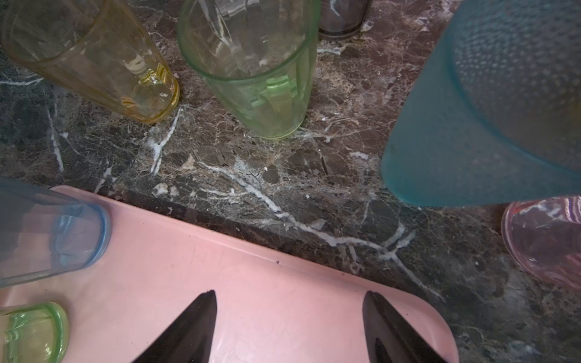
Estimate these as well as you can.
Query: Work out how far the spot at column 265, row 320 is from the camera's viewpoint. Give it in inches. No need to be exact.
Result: About 6in.
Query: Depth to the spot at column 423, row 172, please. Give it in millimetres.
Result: It's roughly 106mm from the lens.
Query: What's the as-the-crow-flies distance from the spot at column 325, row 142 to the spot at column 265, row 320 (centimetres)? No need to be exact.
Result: roughly 15cm
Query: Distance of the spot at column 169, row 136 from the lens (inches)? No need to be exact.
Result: The camera is 8in from the spot at column 169, row 136.
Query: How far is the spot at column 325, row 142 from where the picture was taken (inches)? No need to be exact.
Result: The camera is 7in from the spot at column 325, row 142.
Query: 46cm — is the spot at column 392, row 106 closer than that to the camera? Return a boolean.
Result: true
